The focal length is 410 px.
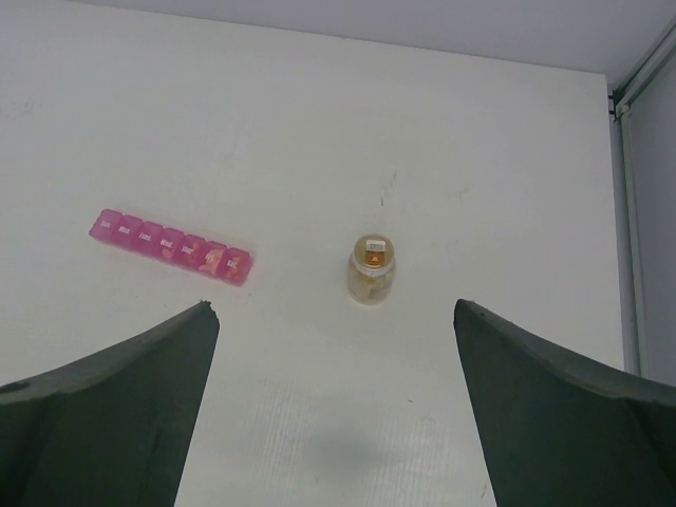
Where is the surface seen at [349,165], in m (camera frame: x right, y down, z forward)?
(0.013, -0.125, 0.548)

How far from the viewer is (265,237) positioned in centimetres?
50.9

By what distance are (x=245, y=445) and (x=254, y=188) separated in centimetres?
30.6

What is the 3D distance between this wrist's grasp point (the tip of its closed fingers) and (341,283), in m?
0.334

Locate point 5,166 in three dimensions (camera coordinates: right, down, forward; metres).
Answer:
(-0.456, -0.127, 0.558)

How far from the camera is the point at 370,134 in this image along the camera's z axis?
1.862 feet

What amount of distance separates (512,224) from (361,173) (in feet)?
0.659

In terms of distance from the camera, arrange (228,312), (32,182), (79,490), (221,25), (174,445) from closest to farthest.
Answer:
(79,490) < (174,445) < (228,312) < (32,182) < (221,25)

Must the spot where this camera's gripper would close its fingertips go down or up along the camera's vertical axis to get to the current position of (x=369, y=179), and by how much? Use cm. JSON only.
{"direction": "up", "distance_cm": 12.2}

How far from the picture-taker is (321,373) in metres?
0.443

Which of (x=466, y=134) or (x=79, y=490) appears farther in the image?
(x=466, y=134)

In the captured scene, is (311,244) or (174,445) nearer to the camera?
(174,445)

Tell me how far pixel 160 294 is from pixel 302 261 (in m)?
0.172

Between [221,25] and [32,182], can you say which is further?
[221,25]

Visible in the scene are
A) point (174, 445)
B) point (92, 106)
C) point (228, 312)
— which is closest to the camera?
point (174, 445)

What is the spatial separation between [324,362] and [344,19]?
1.668 ft

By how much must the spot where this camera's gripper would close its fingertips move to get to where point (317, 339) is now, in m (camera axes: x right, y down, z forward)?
(-0.023, 0.071, 0.308)

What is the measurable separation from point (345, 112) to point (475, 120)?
18.3cm

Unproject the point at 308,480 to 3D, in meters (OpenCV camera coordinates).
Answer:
(-0.030, 0.218, 0.404)

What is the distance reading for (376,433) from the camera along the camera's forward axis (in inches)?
16.46

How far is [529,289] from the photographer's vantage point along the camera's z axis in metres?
0.474

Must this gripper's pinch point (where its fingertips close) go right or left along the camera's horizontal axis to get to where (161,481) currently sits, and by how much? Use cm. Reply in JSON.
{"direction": "left", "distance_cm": 4.3}

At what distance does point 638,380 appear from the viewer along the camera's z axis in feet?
0.254

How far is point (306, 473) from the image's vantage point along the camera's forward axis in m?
0.406

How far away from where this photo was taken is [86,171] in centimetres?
55.3

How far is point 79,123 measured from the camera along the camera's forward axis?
58.6 cm

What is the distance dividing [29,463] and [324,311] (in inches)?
16.20
